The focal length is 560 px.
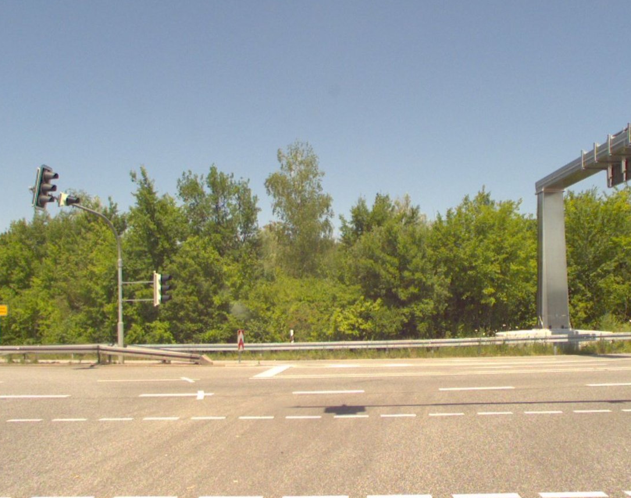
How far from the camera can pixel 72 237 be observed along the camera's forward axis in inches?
1692

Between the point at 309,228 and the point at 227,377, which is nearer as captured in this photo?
the point at 227,377

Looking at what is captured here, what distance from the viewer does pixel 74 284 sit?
3251 cm

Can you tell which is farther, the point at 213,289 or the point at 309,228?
the point at 309,228

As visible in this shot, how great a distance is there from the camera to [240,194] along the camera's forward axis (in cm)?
3639

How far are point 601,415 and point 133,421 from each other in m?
6.54

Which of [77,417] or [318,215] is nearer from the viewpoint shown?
[77,417]

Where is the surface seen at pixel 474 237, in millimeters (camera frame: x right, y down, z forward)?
(8114, -526, 28525)

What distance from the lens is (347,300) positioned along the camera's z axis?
28.2 m

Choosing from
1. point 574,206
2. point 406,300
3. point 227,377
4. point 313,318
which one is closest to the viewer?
point 227,377

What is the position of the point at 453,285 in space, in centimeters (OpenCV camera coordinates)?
(693, 179, 2795)

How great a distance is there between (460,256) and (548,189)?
528cm

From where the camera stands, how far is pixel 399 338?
2684 centimetres

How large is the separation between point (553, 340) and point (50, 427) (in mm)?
21412

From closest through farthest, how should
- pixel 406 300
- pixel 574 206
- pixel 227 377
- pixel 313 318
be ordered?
pixel 227 377, pixel 406 300, pixel 313 318, pixel 574 206

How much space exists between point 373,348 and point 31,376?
1478 centimetres

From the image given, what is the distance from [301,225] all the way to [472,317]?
13554 millimetres

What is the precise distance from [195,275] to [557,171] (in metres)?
18.7

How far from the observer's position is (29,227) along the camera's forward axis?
42.9 m

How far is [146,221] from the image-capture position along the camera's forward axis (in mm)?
30282

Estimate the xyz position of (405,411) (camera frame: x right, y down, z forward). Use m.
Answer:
(1.36, 2.41, 8.24)

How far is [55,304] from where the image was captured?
3755 centimetres

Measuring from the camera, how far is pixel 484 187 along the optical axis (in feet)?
97.2
